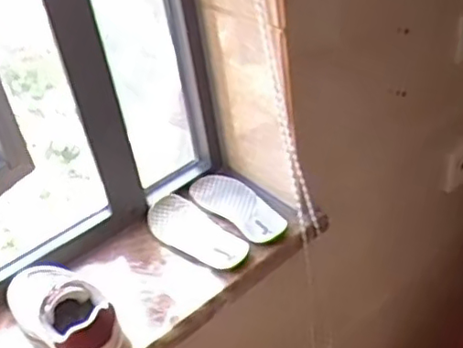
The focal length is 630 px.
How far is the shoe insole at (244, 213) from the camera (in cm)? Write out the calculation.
Edges: (199, 178), (280, 235)
Physical span ~ 14.1 cm
Apparent span = sqrt((280 - 199)**2 + (235 - 178)**2) = 99 px
Distance = focal length * physical span / apparent span = 630 * 14.1 / 99 = 89.7 cm
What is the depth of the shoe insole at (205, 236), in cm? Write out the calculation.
Edges: (153, 204), (237, 266)
Physical span ~ 14.2 cm
Apparent span = sqrt((237 - 153)**2 + (266 - 204)**2) = 104 px
Distance = focal length * physical span / apparent span = 630 * 14.2 / 104 = 86.0 cm
